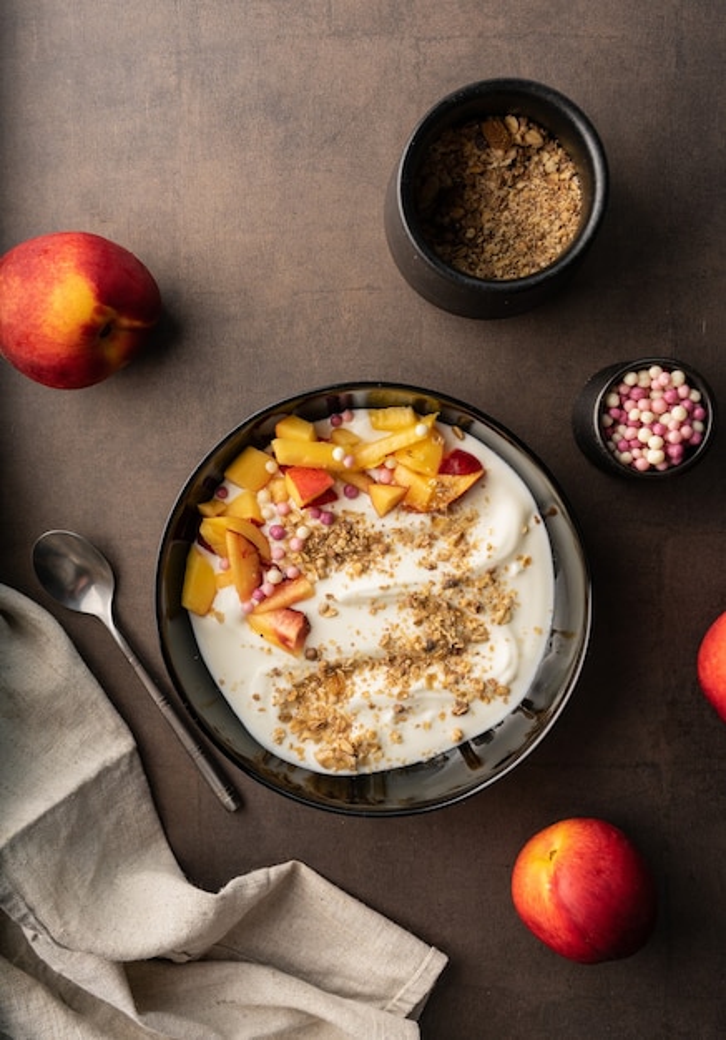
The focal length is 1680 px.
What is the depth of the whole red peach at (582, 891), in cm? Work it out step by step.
Opposite edges: (585, 818), (585, 964)
Real size: about 6.4 cm
Size in pixels = 964 - 818 = 146 px
Distance from the camera = focal length * real size / size in pixels = 1680 * 6.4 / 146 = 73.6 cm
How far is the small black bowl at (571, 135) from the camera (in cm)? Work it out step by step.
Opposite edges: (494, 77), (492, 319)
Real size: about 10.3 cm
Size in pixels = sqrt((494 - 492)^2 + (319 - 77)^2) = 242 px
Distance from the camera = focal length * real size / size in pixels = 1680 * 10.3 / 242 = 71.5 cm
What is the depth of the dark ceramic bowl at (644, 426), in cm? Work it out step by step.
Opposite edges: (572, 418), (714, 418)
Real size: about 6.3 cm
Size in pixels = 714 - 572 = 142 px
Distance from the camera = focal length * real size / size in pixels = 1680 * 6.3 / 142 = 74.5 cm
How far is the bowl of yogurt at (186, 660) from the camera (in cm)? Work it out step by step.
Opposite edges: (152, 600), (593, 600)
Real size: about 19.7 cm
Size in pixels = 593 - 152 = 441 px
Distance from the camera = focal length * real size / size in pixels = 1680 * 19.7 / 441 = 75.0 cm
